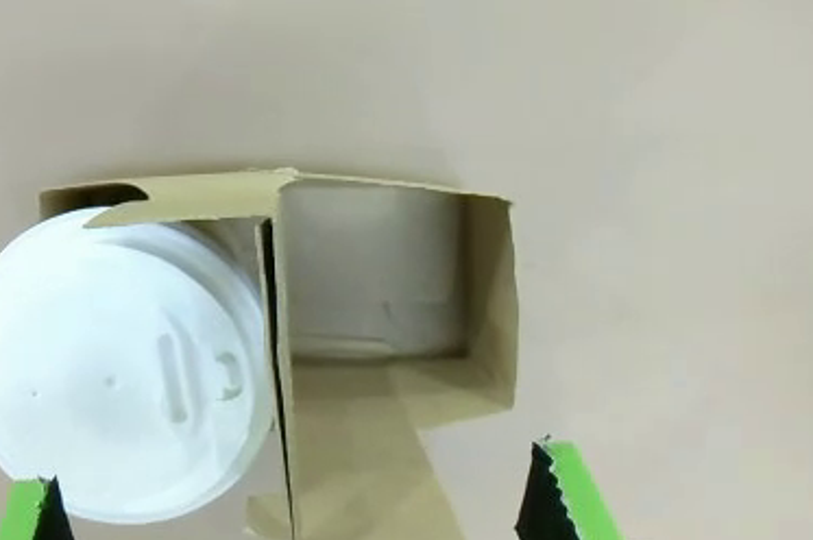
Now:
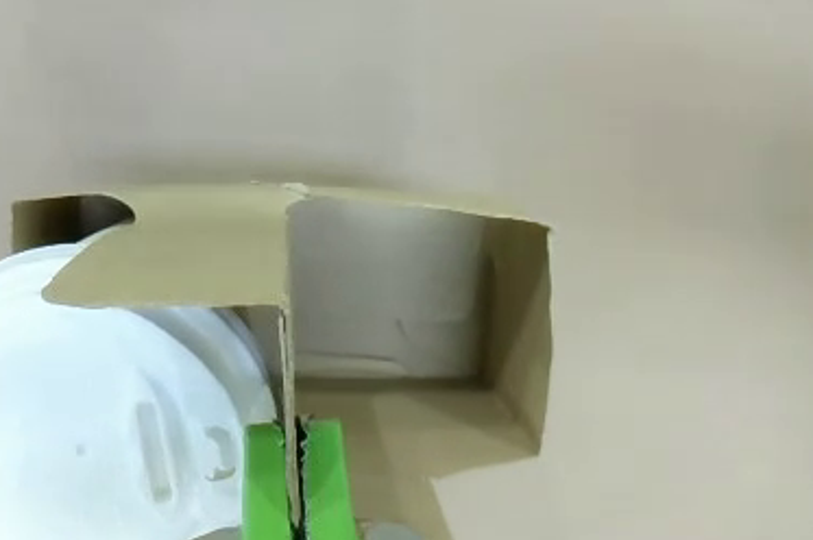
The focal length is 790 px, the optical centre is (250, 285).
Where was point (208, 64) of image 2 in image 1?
[548, 337]
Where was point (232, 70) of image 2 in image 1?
[573, 340]
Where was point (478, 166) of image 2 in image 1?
[794, 386]
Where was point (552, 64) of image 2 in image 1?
out of view
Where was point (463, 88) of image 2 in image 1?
[780, 312]
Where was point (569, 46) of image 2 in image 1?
out of view
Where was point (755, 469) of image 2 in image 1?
out of view
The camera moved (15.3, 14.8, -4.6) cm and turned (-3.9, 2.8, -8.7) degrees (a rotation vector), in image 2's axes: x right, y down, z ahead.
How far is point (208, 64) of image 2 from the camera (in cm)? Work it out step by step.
Same point in image 1: (548, 337)
Lens distortion: too large to triangulate
Depth by eye ≈ 43.8 cm
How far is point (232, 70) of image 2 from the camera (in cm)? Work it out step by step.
Same point in image 1: (573, 340)
Lens distortion: too large to triangulate
Depth by eye ≈ 43.8 cm
